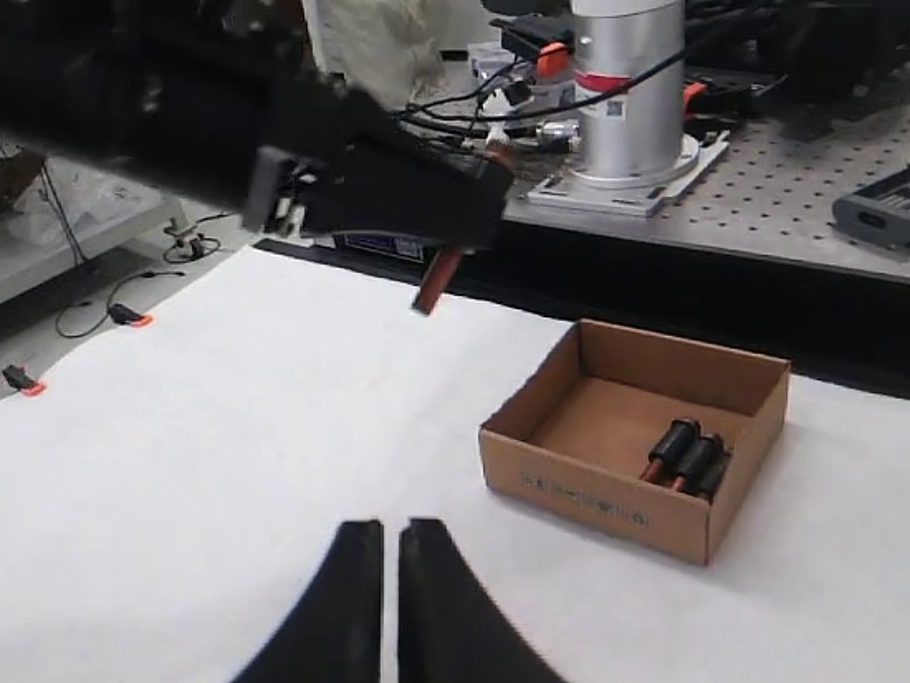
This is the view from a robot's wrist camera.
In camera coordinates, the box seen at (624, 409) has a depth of 58.2cm.
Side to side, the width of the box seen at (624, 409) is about 15.3cm.
